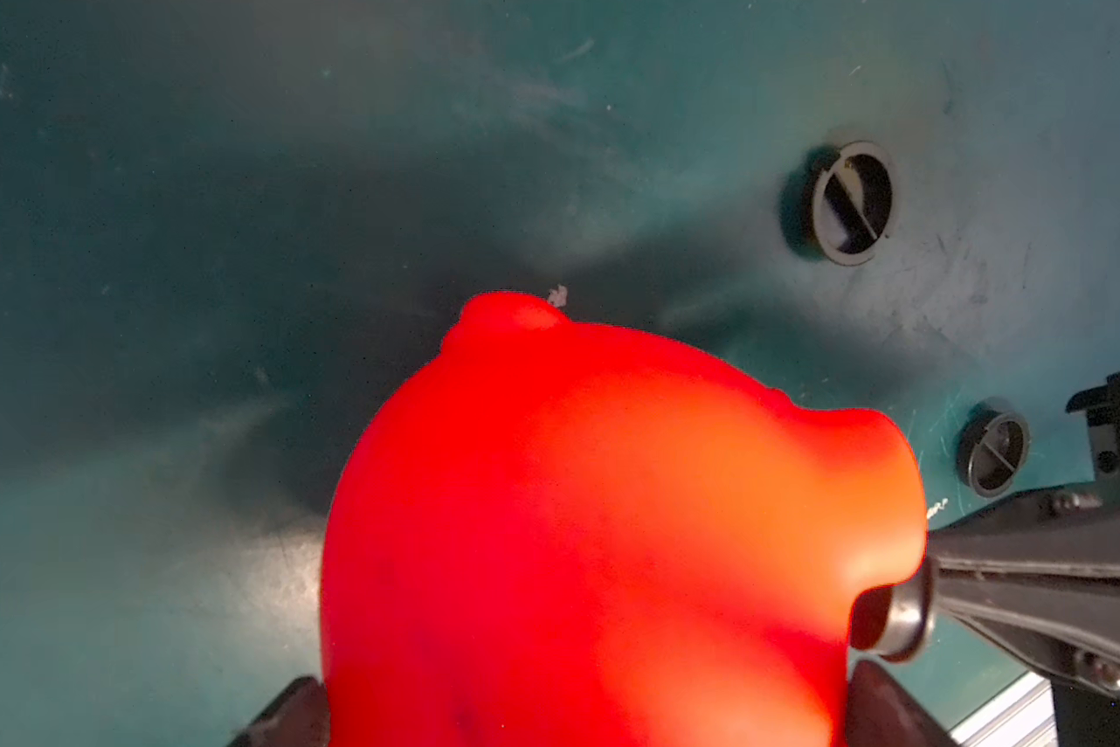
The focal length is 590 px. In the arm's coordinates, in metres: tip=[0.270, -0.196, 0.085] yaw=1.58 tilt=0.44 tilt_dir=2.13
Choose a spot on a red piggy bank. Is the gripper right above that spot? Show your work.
Red piggy bank: at (610, 537)
Spot straight below the gripper: (582, 652)
Gap right in the image ≈ 0.002 m
Gap up in the image ≈ 0.021 m
Image right, in the arm's axes = (cos(yaw), sin(yaw)) = (cos(1.58), sin(1.58)) = (-0.009, 1.000)
Image up, in the arm's axes = (-sin(yaw), cos(yaw)) = (-1.000, -0.009)
Move = gap right × image right + gap up × image up = 0.002 × (-0.009, 1.000) + 0.021 × (-1.000, -0.009) = (-0.021, 0.002) m
New position = tip + move = (0.270, -0.196) + (-0.021, 0.002) = (0.249, -0.194) m
Distance to move = √((-0.021)² + 0.002²) = 0.021 m
Lined up (within 0.02 m)? 0.021 ≥ 0.02, so no
